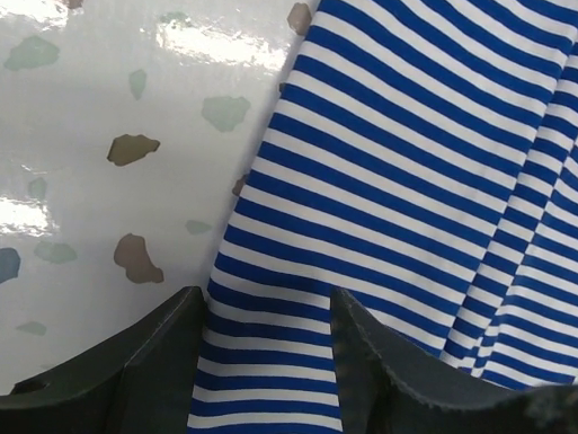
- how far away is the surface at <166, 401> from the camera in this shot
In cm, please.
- Maybe 10.0 centimeters.
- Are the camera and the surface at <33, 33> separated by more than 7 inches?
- No.
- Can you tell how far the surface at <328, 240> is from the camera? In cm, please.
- Somewhere near 15.8 centimeters.
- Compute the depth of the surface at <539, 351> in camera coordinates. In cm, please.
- Maybe 20.8 centimeters.
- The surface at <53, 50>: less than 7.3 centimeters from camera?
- No.
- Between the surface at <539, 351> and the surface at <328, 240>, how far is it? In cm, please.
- They're about 13.0 centimeters apart.
